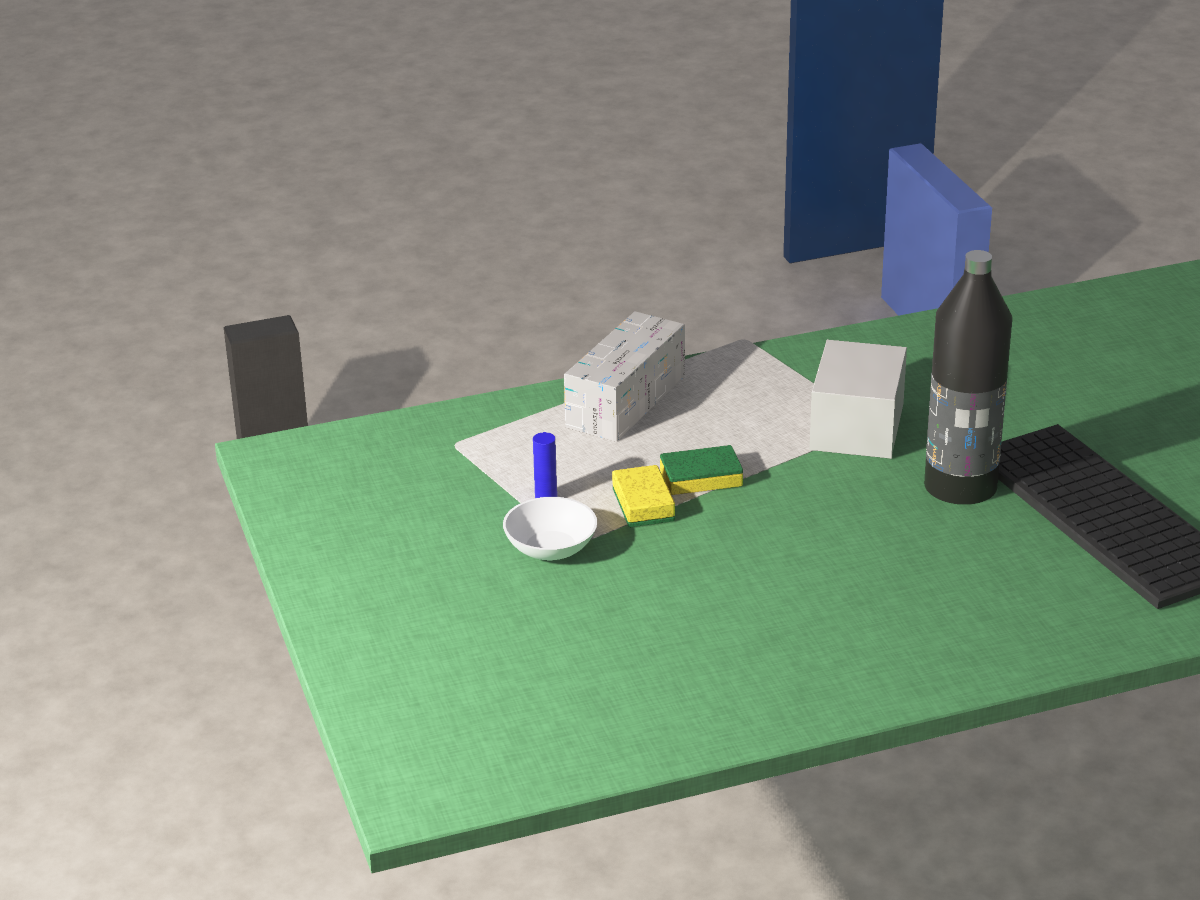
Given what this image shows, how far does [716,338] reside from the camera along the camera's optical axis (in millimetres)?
4905

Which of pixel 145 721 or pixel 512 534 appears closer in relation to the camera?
pixel 512 534

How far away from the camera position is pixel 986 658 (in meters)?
2.500

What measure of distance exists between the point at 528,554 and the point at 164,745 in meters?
1.359

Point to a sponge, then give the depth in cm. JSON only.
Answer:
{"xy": [643, 496], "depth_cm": 272.9}

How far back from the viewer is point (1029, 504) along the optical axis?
2.747 meters

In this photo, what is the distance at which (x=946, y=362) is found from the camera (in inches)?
104.94

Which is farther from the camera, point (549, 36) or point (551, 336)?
point (549, 36)

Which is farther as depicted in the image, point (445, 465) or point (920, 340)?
point (920, 340)

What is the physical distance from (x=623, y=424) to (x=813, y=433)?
0.782 ft

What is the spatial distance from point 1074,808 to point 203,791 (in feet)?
4.539

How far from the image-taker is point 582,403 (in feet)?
9.450

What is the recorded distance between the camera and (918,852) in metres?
3.543

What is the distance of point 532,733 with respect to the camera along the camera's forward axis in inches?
94.67

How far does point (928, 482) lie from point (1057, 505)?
156 millimetres

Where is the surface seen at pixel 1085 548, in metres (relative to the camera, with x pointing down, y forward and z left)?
(0.114, 2.664, -0.562)

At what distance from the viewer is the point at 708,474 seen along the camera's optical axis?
277.2cm

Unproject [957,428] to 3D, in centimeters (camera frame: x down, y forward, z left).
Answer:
(-2.5, 270.0, -41.9)
